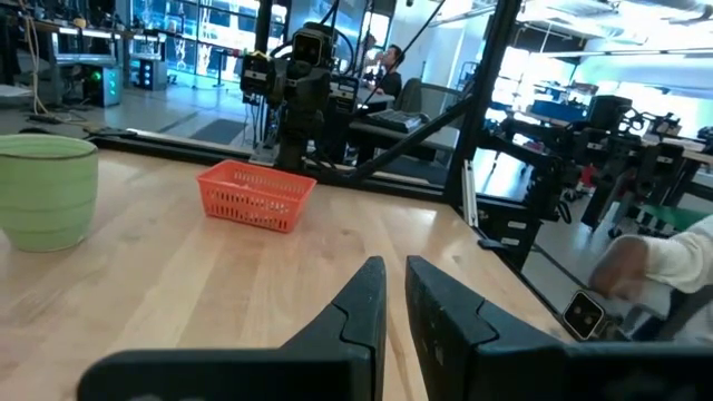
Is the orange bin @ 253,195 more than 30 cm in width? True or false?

false

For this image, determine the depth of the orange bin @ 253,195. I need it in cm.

Approximately 48.3 cm.

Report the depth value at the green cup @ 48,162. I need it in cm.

It's about 32.4 cm away.

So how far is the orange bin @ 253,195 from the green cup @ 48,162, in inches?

I get 8.4 in.

